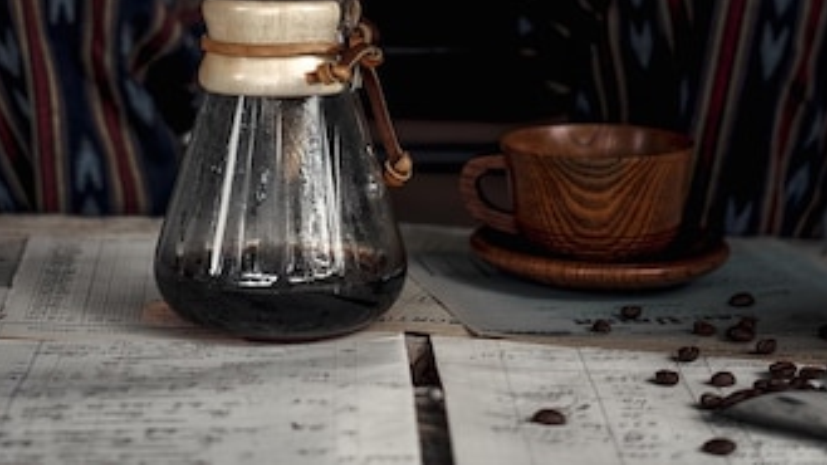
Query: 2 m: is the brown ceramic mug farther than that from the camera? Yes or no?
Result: No
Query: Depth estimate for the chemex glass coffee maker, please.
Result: 1.16 m
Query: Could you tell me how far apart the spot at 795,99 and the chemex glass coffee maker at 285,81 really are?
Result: 0.47 m
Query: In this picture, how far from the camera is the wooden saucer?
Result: 1.23 m
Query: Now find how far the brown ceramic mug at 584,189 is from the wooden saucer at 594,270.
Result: 0.04 m
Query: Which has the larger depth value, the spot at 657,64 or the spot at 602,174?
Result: The spot at 657,64
